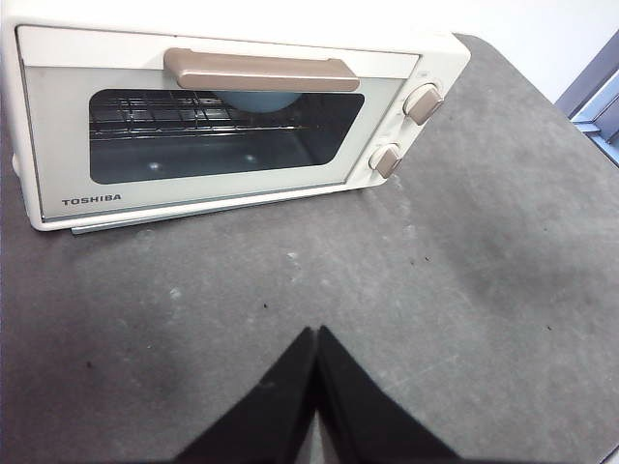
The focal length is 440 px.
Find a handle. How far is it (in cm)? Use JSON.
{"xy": [209, 72], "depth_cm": 26.5}
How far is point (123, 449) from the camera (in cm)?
30.0
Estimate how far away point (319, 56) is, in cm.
32.5
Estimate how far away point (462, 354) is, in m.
0.46
